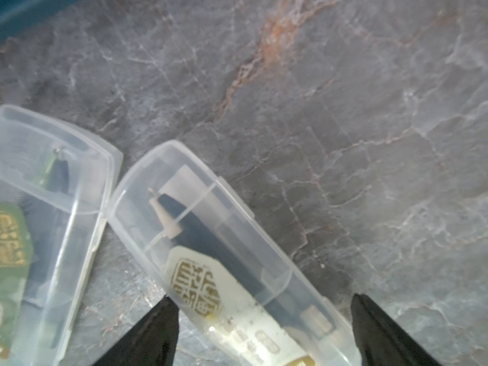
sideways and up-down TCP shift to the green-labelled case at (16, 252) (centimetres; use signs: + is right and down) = [-9.7, -2.9]
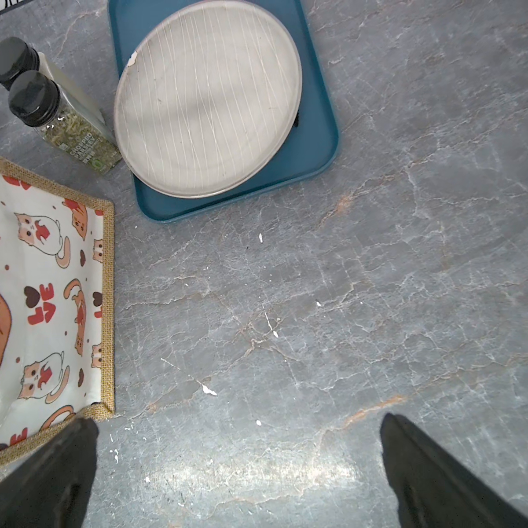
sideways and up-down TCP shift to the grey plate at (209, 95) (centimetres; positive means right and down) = [-3.5, -9.6]
